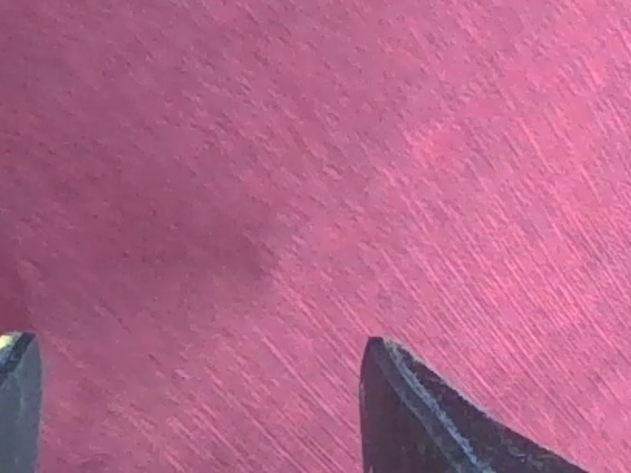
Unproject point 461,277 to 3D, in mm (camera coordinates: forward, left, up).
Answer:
(191, -26, -8)

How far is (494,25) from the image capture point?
0.18m

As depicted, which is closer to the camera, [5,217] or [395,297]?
[5,217]

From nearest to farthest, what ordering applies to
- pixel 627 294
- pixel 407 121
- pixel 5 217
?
1. pixel 5 217
2. pixel 407 121
3. pixel 627 294

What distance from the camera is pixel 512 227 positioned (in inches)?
7.62

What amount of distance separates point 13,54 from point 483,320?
103 mm

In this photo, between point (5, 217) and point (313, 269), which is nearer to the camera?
point (5, 217)

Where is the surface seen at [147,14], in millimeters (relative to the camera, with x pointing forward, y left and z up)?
(147, 25, 33)

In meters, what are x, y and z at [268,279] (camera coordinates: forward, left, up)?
(0.172, 0.009, -0.007)

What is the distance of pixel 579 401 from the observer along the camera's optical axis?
216mm

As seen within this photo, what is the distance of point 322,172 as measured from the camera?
0.558 feet

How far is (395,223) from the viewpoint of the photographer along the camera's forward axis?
0.18m

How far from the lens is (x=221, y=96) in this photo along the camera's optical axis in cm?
15.7

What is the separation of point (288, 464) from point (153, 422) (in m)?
0.03

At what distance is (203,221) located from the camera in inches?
6.40

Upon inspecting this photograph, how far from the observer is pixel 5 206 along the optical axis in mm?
146

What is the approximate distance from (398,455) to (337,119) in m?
0.07

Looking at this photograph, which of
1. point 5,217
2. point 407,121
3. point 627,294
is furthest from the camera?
point 627,294

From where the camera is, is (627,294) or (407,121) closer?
(407,121)

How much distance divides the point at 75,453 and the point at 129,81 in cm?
6.3

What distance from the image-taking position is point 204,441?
176 millimetres

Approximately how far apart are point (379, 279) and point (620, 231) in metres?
0.06
